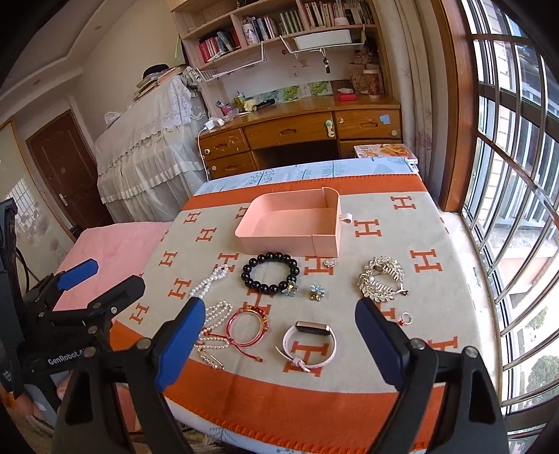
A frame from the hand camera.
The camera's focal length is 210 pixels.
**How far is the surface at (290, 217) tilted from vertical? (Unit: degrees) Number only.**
89

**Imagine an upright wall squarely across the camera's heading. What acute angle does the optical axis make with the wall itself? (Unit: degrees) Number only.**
51

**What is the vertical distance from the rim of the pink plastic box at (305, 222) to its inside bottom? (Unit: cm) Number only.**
4.5

